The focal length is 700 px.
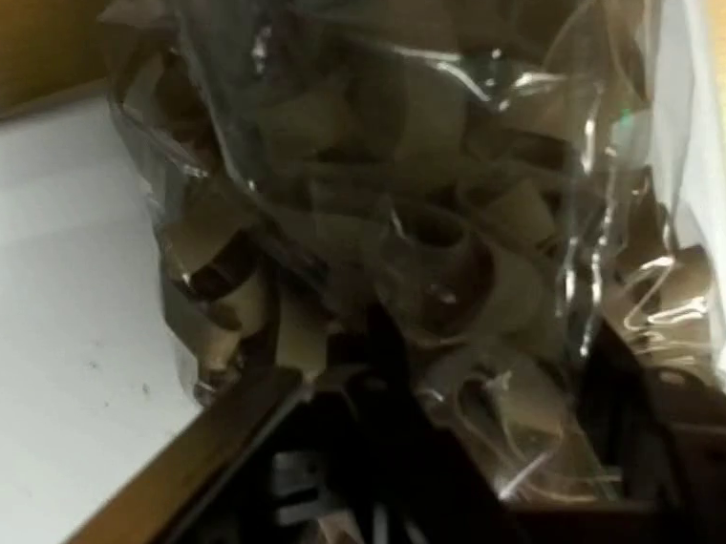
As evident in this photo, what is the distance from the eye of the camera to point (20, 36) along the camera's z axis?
0.400 metres

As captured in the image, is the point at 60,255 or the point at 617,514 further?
the point at 60,255

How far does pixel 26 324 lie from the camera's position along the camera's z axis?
27.1cm

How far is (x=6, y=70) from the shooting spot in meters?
0.409

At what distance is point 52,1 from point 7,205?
193mm

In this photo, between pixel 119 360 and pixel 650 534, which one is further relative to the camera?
pixel 119 360

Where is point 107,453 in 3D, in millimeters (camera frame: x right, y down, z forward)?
(-108, 77, 295)

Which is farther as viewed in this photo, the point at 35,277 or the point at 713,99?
the point at 35,277

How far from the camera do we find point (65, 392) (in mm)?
283

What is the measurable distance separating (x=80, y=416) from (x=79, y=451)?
0.019 metres

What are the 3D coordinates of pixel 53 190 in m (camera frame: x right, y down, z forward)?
(-0.108, -0.029, 0.245)

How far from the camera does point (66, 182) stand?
24.3cm

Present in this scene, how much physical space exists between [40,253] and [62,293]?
0.017m

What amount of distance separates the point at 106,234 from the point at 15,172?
0.038 m

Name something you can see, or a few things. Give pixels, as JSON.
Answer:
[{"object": "bag", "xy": [413, 124]}]

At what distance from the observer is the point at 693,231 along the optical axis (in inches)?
8.11

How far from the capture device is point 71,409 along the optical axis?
0.287 meters

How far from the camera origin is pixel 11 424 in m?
0.295
